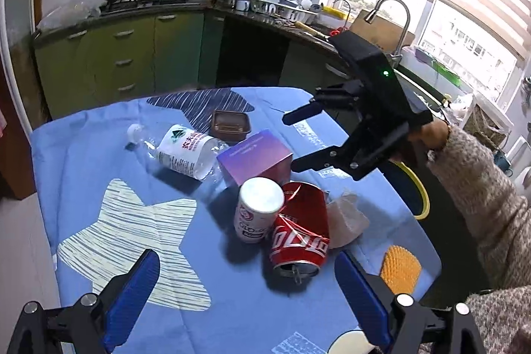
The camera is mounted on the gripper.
Which sits further from the lens, the purple box or the yellow-rimmed bin?
The yellow-rimmed bin
Which is farther out, the crumpled tissue or the blue tablecloth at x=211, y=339?
The crumpled tissue
How far is the small brown tray at x=230, y=122 to the purple box at x=254, y=162 in inches?
7.8 inches
Estimate the real-world distance between the crumpled tissue at x=347, y=213 and the orange sponge at x=399, y=269. [inches]
4.8 inches
If I drew a straight line from the blue tablecloth to the crushed red cola can at x=299, y=234, how long would it be in inches?
6.0 inches
What distance separates the small brown tray from the camera in inches?
17.1 inches
Would you mind estimating how wide the white lidded cup is in inches?
1.7 inches
